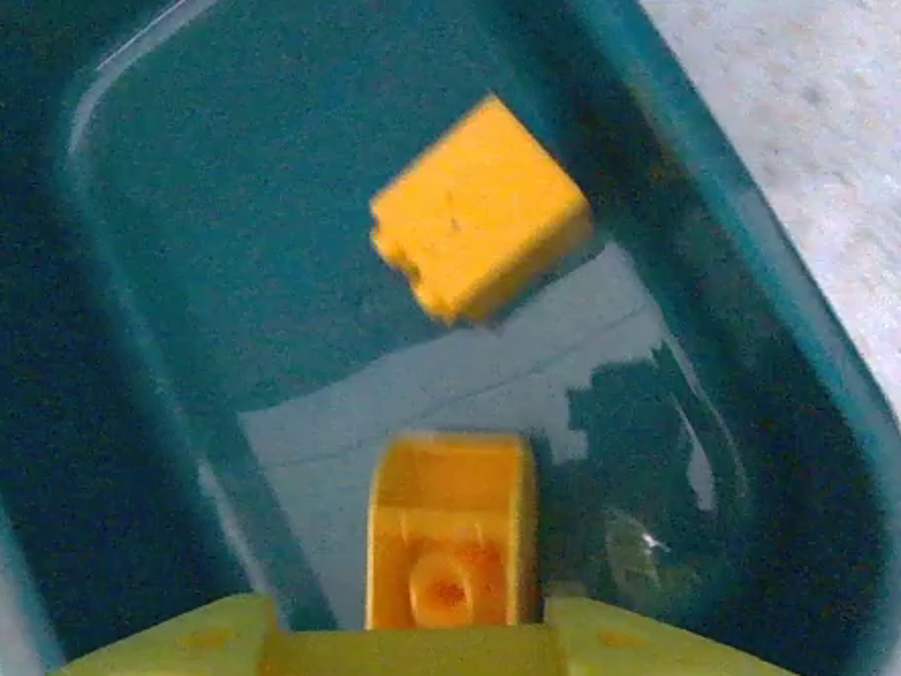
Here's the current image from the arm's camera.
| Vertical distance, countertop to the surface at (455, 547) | 0.041 m. |
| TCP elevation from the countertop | 0.115 m. |
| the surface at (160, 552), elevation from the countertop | 0.025 m. |
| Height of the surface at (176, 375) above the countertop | 0.000 m. |
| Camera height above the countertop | 0.207 m. |
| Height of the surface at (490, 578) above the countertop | 0.041 m. |
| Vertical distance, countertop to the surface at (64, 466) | 0.044 m. |
